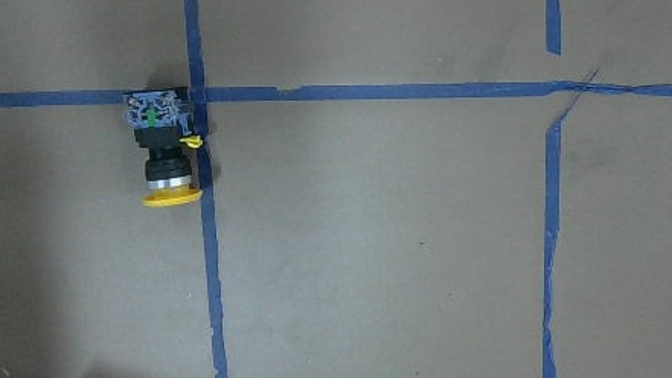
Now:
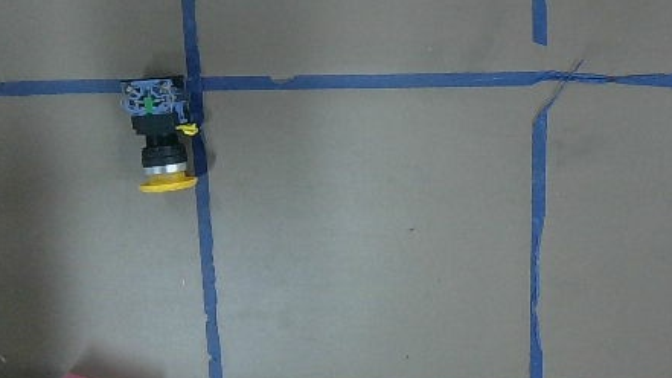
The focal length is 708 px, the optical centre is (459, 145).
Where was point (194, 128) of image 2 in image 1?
[198, 141]
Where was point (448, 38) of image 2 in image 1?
[459, 48]
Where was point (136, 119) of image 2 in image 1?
[139, 132]
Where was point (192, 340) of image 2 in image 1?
[198, 355]
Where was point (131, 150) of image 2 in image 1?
[134, 162]
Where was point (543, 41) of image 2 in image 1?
[557, 51]
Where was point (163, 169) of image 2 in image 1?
[167, 183]
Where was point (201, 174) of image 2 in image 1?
[206, 187]
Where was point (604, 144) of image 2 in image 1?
[620, 156]
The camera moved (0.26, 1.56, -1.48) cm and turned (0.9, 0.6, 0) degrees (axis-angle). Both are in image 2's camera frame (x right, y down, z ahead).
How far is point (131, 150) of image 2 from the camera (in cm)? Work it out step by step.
Same point in image 1: (134, 162)
Lens distortion: small
Without the rotation = (134, 162) rotated by (-0.9, -0.6, 0) degrees = (125, 173)
Disparity in y = 173 - 150 = 23 px
Pixels from centre = 173 - 145 = 28 px
Depth = (focal length × move down - pixels from centre × move ahead) / disparity = (708 × 1.56 - 28 × (-1.48)) / 23 = (1104.48 - (-41.44)) / 23 = 1145.92 / 23 = 49.8 cm
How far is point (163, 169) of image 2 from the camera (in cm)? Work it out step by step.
Same point in image 1: (167, 183)
Lens distortion: small
Without the rotation = (167, 183) rotated by (-0.9, -0.6, 0) degrees = (158, 194)
Disparity in y = 194 - 169 = 25 px
Pixels from centre = 194 - 145 = 49 px
Depth = (focal length × move down - pixels from centre × move ahead) / disparity = (708 × 1.56 - 49 × (-1.48)) / 25 = (1104.48 - (-72.52)) / 25 = 1177 / 25 = 47.1 cm
